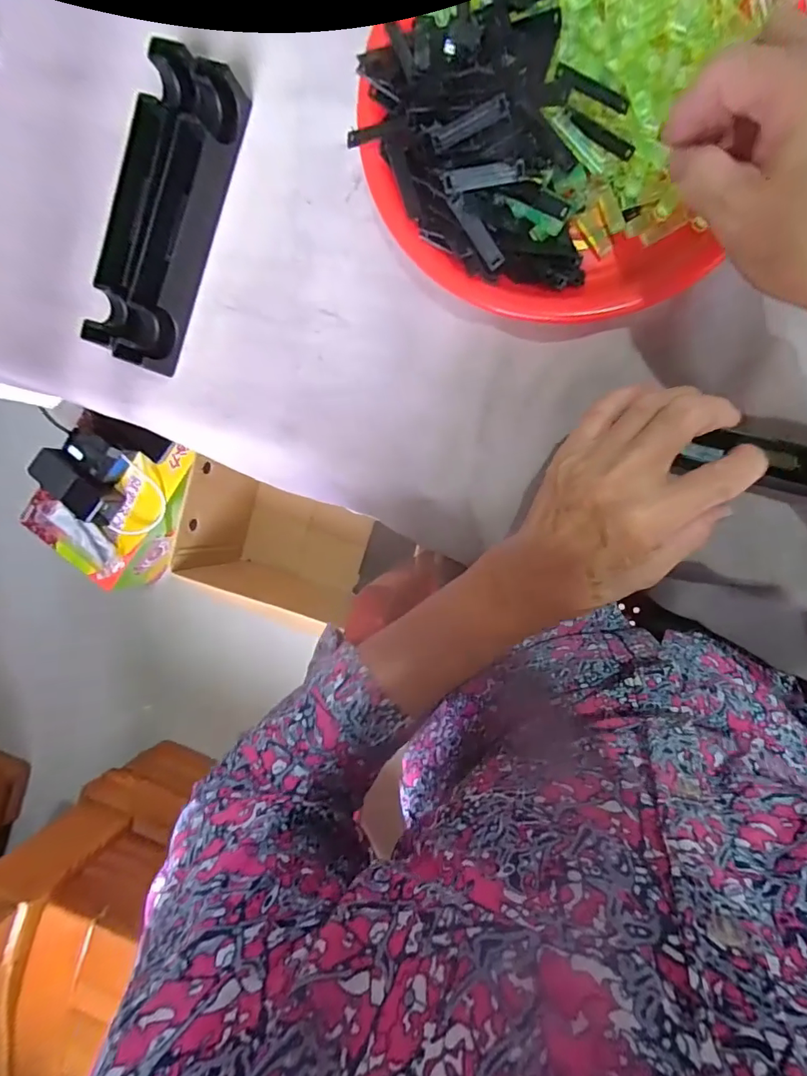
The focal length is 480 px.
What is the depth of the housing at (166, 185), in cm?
33.2
